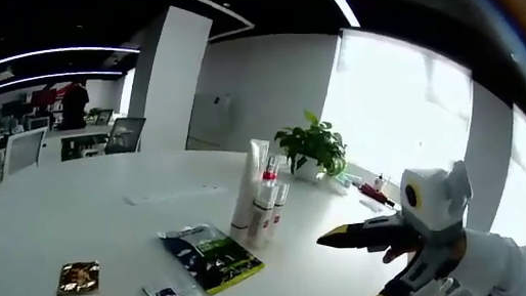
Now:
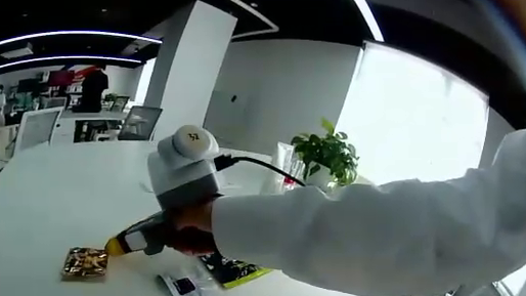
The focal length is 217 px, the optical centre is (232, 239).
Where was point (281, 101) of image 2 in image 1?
[264, 98]
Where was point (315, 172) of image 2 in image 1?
[302, 165]
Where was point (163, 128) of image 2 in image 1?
[147, 137]
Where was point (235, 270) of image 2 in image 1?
[220, 275]
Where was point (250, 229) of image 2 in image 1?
moved
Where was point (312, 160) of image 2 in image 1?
[298, 152]
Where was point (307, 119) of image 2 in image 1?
[290, 112]
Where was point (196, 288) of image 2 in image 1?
out of view
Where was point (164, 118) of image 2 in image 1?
[147, 127]
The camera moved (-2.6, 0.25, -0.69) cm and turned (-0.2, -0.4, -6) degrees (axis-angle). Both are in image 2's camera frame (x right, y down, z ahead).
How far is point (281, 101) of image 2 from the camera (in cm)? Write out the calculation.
Match in image 1: (264, 98)
Lens distortion: too large to triangulate
Estimated depth ~ 251.2 cm
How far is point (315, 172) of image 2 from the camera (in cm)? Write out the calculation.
Match in image 1: (302, 165)
Lens distortion: too large to triangulate
Estimated depth ~ 98.5 cm
